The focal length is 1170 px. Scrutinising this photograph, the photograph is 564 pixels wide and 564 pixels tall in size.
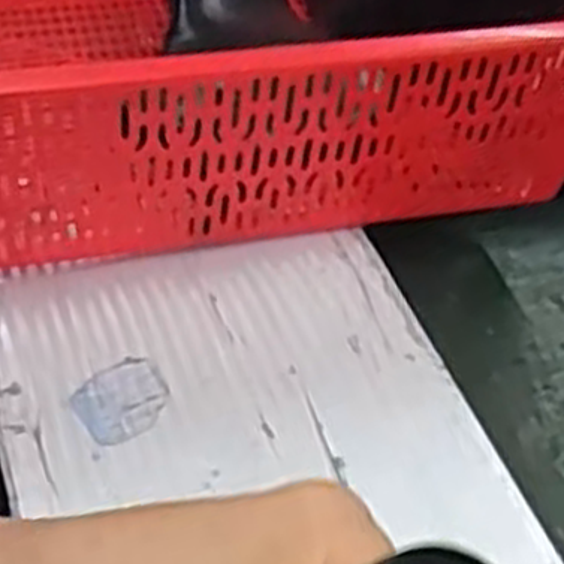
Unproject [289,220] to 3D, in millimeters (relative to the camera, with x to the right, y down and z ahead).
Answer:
(4, -36, 680)

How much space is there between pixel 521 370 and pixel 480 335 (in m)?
0.032

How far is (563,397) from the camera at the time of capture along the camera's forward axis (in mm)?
672

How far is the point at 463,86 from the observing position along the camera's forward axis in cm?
62.2

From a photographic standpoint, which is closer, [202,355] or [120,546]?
[120,546]

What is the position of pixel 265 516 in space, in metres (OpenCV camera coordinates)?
(-0.004, 0.053, 0.266)

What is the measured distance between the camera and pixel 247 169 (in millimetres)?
630

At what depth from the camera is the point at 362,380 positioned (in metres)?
0.619

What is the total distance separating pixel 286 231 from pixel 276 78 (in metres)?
0.134

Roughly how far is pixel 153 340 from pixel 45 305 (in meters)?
0.068

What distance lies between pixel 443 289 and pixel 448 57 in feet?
0.617

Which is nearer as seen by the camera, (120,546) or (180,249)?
(120,546)

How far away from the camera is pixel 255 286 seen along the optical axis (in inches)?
26.05

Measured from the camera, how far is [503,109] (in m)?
0.649

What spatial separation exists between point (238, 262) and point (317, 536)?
1.409ft

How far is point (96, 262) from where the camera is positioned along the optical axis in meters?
0.670

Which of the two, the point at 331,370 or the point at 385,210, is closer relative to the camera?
the point at 331,370

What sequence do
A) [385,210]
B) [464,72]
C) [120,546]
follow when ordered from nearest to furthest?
[120,546]
[464,72]
[385,210]

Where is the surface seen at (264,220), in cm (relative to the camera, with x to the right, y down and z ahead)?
(-1.0, -3.5, 67.2)

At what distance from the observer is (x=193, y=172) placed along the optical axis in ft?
2.040

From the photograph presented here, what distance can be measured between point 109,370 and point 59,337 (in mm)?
40

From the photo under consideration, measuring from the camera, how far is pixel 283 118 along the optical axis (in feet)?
1.980

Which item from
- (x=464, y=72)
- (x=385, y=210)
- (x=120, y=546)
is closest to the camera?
(x=120, y=546)
